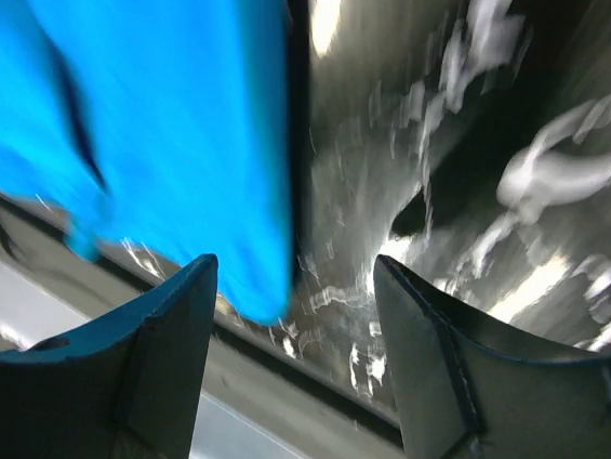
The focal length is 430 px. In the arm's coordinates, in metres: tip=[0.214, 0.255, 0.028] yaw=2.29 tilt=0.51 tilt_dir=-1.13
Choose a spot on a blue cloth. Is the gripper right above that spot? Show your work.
Blue cloth: pixel (167, 31)
Going straight down, the gripper lands at: (320, 224)
Gap right in the picture: about -0.047 m
Gap up in the picture: about 0.069 m
Picture right, in the arm's axes = (cos(yaw), sin(yaw)) = (cos(2.29), sin(2.29)) = (-0.659, 0.752)
Picture up, in the arm's axes = (-sin(yaw), cos(yaw)) = (-0.752, -0.659)
Move = gap right * picture right + gap up * picture up = -0.047 * (-0.659, 0.752) + 0.069 * (-0.752, -0.659) = (-0.021, -0.081) m
Goal = tip + move = (0.214, 0.255) + (-0.021, -0.081) = (0.193, 0.174) m
Distance to move = sqrt((-0.021)^2 + (-0.081)^2) = 0.084 m
Lined up (within 0.02 m)? 0.084 >= 0.02, so no
